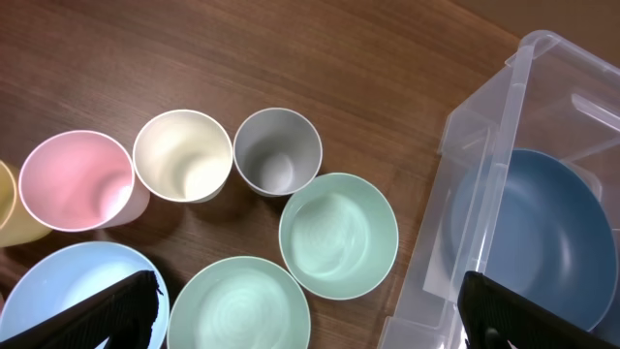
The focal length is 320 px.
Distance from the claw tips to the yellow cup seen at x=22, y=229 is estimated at 26.1 cm.
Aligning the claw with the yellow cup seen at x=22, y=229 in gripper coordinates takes 21.9 cm to the left and 6.9 cm down.
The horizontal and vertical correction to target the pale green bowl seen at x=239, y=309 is 6.9 cm to the left and 18.3 cm down.
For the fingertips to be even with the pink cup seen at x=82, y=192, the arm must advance 18.0 cm.
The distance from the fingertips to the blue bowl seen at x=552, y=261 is 40.4 cm.
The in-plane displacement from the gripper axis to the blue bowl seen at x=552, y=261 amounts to 28.9 cm to the right and 18.2 cm down.
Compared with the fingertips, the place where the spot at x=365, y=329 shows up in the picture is lower.
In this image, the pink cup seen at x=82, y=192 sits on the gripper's left.
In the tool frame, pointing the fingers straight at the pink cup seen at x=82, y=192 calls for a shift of 20.9 cm to the left and 6.8 cm down.
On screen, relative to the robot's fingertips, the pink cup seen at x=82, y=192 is higher.
